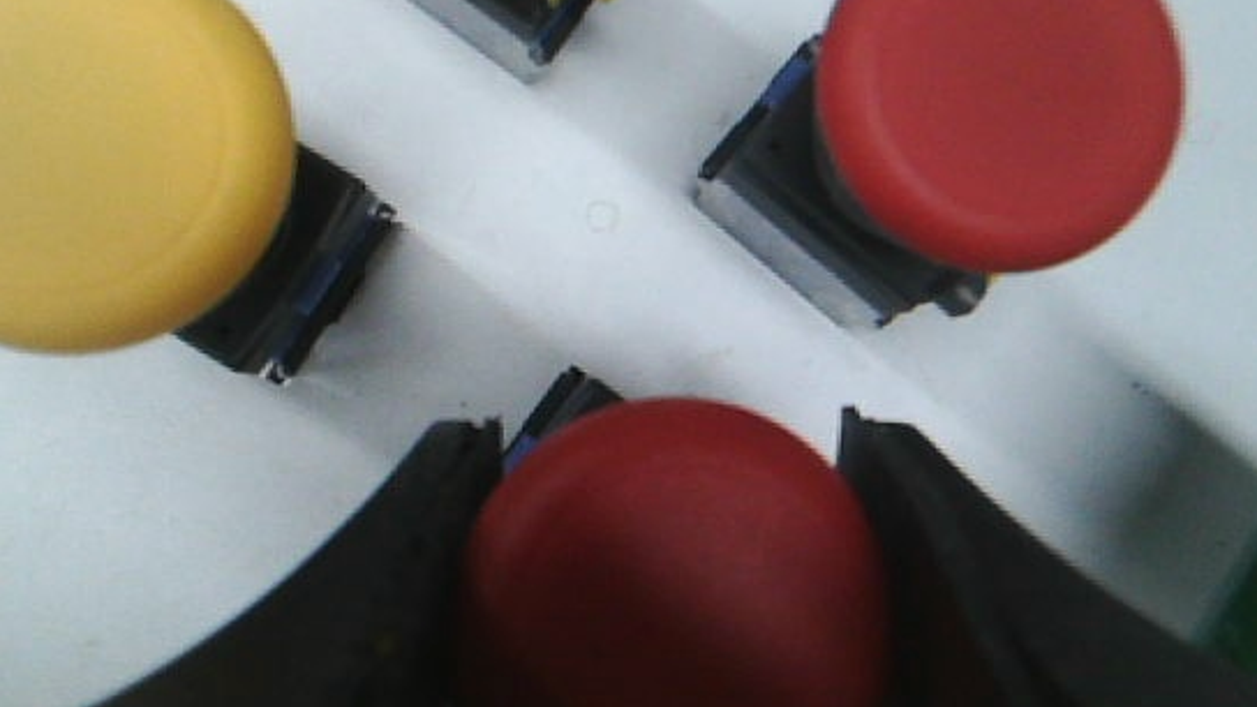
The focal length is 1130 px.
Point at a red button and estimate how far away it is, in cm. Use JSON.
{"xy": [1001, 86], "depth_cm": 11.7}
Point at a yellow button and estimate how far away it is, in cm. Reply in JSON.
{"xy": [109, 144], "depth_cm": 10.5}
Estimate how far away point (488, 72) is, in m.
0.189
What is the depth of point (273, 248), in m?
0.144
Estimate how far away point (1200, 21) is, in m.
0.206
